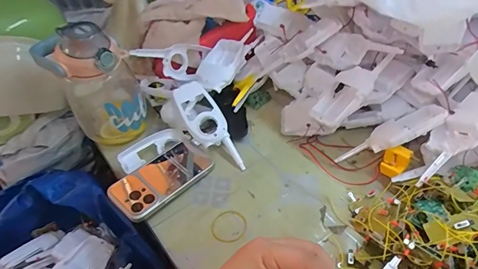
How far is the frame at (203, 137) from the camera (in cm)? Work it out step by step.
Endpoints: (191, 81), (242, 170)
Actual size ≈ 16.3 cm
Size in pixels = √((242 - 191)² + (170 - 81)²) = 103 px
Focal length ≈ 340 px
Distance from the camera = focal length × actual size / size in pixels = 340 × 16.3 / 103 = 53.8 cm
